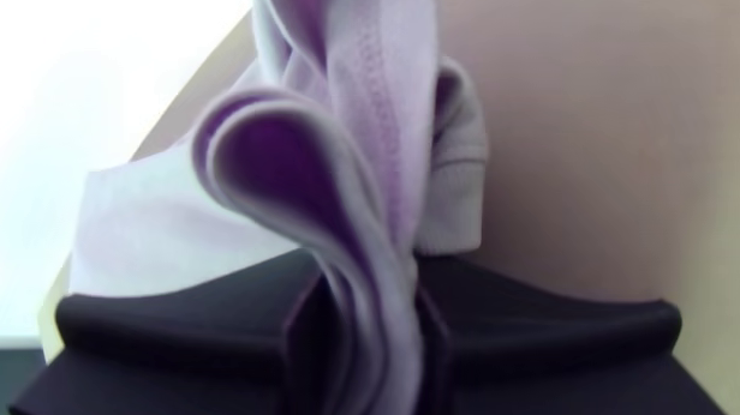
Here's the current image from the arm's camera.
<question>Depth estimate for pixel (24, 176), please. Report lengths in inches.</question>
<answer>11.0 inches</answer>
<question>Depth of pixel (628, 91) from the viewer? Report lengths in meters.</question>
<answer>0.092 meters</answer>
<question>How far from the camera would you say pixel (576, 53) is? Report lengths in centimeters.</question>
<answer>10.0 centimeters</answer>
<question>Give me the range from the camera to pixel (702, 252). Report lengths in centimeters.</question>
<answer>8.1 centimeters</answer>
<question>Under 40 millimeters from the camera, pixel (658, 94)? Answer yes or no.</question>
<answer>no</answer>
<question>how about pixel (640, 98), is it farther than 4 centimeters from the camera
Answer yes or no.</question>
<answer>yes</answer>
